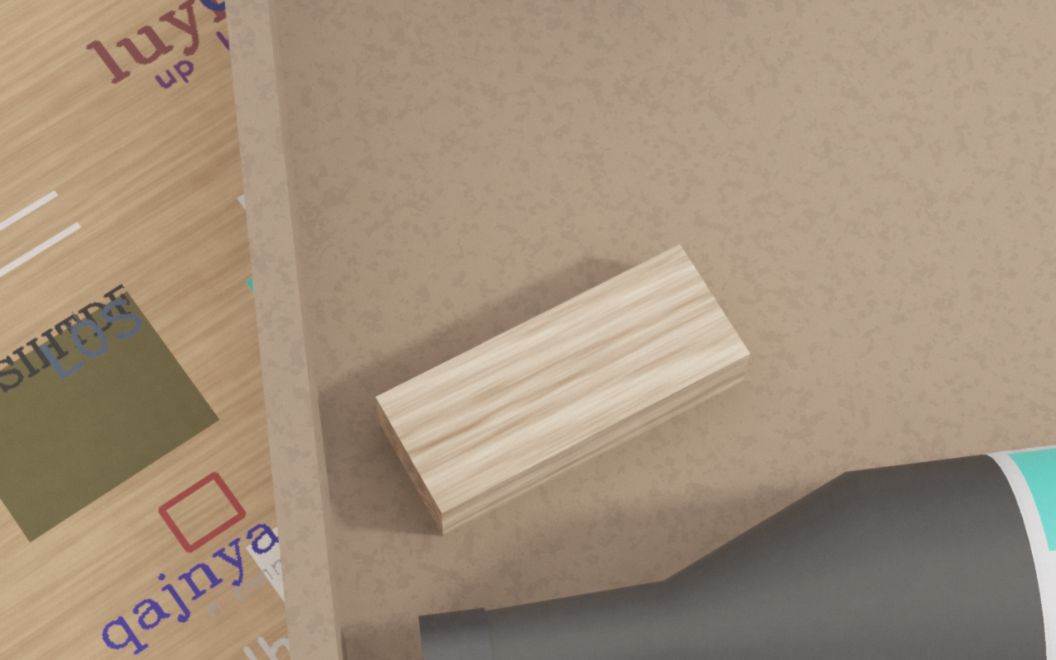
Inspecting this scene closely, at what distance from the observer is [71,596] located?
0.662 metres

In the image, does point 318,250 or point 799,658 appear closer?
point 799,658

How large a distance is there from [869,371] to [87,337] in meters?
0.226

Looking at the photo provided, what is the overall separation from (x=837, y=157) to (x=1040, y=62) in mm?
72

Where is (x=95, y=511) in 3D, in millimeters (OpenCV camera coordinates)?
(-122, 51, 672)

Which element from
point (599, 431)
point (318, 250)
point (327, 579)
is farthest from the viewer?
point (318, 250)

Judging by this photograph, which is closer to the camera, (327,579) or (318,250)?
(327,579)

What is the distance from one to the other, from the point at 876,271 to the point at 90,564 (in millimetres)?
241

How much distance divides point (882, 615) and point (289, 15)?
0.275 metres

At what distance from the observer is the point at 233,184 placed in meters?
0.713

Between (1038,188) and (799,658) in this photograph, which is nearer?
(799,658)

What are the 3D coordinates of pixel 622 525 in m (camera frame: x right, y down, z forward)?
(0.026, 0.055, 0.668)

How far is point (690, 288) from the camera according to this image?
676mm

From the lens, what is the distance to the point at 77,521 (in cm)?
67.0

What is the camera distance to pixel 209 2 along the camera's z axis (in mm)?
738

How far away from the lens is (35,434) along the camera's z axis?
2.233ft

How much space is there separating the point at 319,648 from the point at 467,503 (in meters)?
0.086

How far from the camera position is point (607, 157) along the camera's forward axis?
71.4cm

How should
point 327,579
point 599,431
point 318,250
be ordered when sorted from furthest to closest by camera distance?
point 318,250 → point 599,431 → point 327,579

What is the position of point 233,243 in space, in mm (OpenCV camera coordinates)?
(-87, -25, 705)

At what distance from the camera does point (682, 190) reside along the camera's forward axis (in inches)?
27.96

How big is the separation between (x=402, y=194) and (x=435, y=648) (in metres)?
0.163

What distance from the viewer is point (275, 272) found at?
2.031 feet
